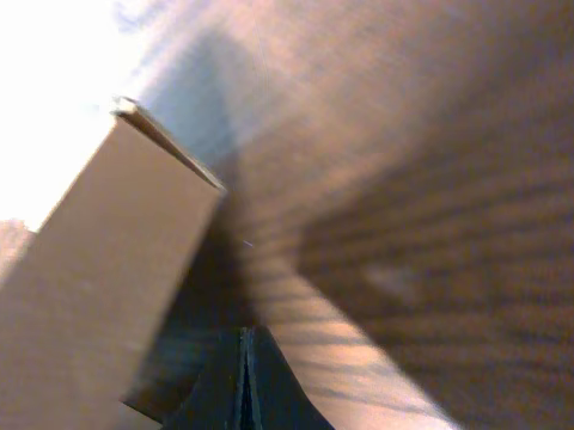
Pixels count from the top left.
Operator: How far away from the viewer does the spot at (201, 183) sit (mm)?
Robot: Around 113 millimeters.
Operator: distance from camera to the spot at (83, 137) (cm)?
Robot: Roughly 25.6 centimeters.
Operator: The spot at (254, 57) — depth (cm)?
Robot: About 12.1 centimeters.
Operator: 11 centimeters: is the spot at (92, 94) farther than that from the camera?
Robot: yes
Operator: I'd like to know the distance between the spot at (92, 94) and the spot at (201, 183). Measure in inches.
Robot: Roughly 6.6 inches in a straight line.
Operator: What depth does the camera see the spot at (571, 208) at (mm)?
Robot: Estimated at 69 millimeters.
